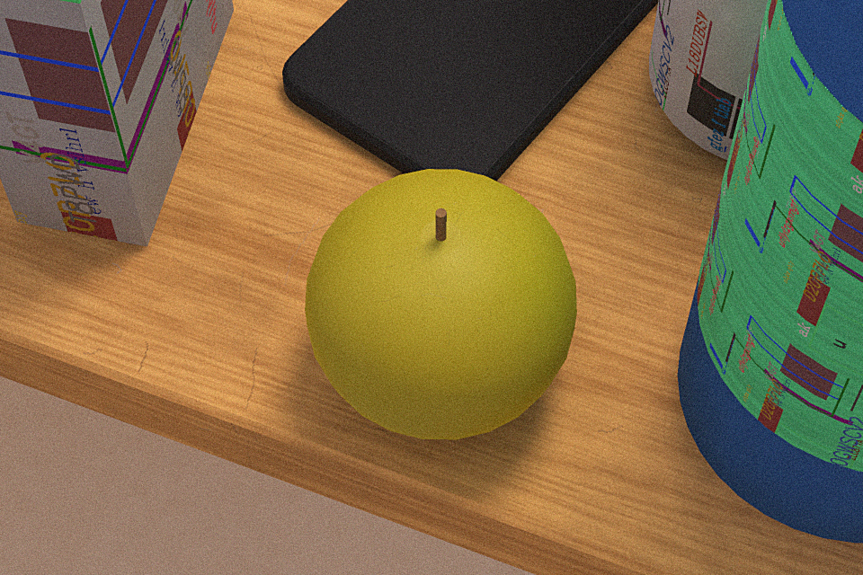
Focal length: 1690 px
- point (716,113) z-depth: 45.9 cm.
- nearer item, point (624,549) vs point (397,34): Point (624,549).
- distant one of point (460,24), point (356,357): Point (460,24).
- point (460,24) to point (624,549) dist: 16.5 cm.
- point (27,39) camera distance: 39.4 cm.
- point (728,187) depth: 36.5 cm.
